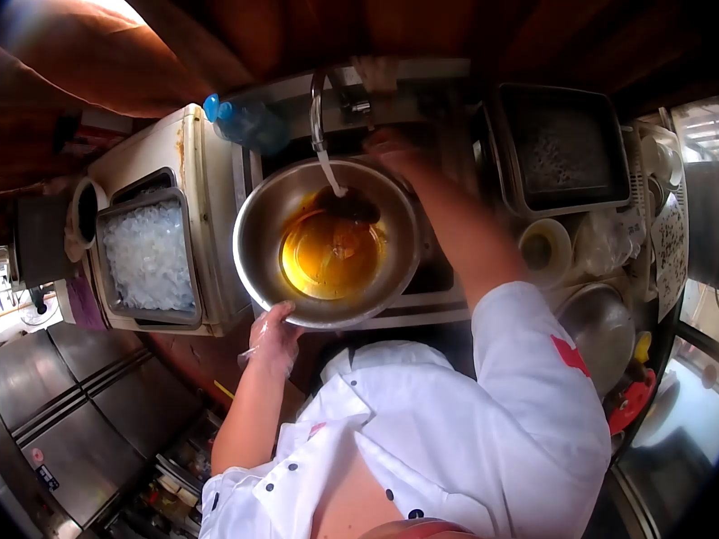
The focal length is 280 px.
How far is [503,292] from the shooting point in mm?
279

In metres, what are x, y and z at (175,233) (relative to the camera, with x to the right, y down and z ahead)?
(-0.387, -0.073, 0.489)

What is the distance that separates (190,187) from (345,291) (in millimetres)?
448

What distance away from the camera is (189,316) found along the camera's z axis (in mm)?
524

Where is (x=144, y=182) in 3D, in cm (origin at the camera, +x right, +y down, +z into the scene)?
(-53.1, -21.2, 50.7)

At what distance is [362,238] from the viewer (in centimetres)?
68.7

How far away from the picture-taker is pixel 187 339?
171.1 cm

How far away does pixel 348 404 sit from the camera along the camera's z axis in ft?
1.233

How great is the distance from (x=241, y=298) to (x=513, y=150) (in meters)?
0.745

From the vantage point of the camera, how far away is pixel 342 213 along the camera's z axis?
2.310 feet

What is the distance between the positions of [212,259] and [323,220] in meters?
0.300

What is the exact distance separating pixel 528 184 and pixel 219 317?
2.505 feet

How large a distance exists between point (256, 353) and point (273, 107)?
0.517m

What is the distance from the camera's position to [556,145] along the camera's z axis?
1.516 ft

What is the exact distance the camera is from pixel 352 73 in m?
0.464

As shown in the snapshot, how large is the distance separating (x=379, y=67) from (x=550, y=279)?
0.609 meters

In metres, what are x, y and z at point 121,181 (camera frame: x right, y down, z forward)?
(-0.641, -0.232, 0.510)

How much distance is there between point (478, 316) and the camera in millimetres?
299
